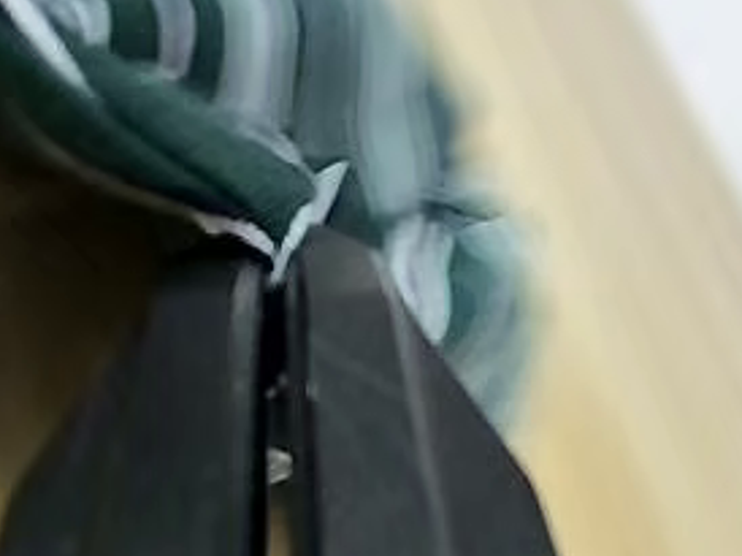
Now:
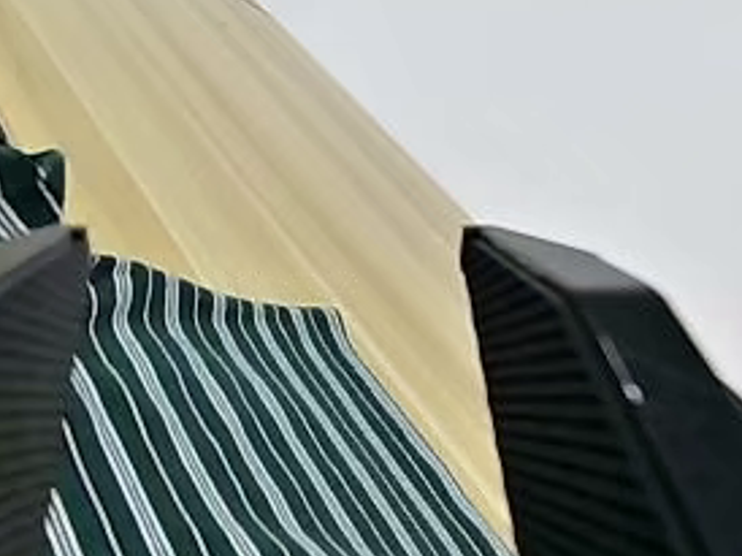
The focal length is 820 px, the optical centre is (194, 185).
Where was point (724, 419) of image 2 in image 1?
on the gripper
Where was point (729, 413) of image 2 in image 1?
on the gripper
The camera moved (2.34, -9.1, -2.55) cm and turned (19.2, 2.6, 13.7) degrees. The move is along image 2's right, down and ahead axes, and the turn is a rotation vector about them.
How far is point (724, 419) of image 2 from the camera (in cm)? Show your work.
Match in image 1: it moves with the camera, so can't triangulate
Depth ≈ 6.2 cm
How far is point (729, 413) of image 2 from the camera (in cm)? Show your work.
Match in image 1: it moves with the camera, so can't triangulate
Depth ≈ 6.2 cm
